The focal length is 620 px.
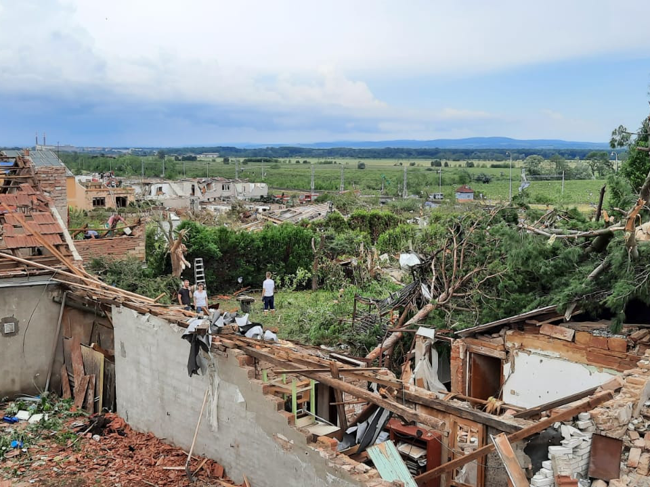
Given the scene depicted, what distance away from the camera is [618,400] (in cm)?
780

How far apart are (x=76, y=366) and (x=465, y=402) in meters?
7.96

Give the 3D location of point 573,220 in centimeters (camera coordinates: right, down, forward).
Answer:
(520, -49, 1300)

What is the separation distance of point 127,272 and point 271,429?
1077 cm

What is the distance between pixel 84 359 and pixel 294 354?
6254mm

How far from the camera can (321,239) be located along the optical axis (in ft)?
87.1

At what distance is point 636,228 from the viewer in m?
10.1

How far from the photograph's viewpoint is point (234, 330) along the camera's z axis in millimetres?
9298

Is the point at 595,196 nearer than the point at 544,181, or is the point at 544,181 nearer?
the point at 595,196

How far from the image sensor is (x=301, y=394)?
9.08m

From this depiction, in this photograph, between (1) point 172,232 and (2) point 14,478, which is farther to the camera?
(1) point 172,232

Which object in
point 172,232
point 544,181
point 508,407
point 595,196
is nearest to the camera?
point 508,407

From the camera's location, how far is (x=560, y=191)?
5513cm

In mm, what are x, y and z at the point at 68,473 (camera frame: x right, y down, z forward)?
(-4052, 3635, 9916)

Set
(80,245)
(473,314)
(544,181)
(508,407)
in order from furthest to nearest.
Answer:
(544,181)
(80,245)
(473,314)
(508,407)

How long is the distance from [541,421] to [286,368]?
3.35 meters

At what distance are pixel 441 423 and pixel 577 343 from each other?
4.15 meters

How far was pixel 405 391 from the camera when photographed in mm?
8526

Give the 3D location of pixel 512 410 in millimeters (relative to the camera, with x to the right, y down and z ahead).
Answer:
(2790, 2479, 9233)

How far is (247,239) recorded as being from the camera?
25.5 metres

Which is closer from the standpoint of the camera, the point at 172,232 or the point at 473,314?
the point at 473,314

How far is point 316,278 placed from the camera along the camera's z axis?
1008 inches

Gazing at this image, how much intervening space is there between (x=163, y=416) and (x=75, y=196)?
42339mm
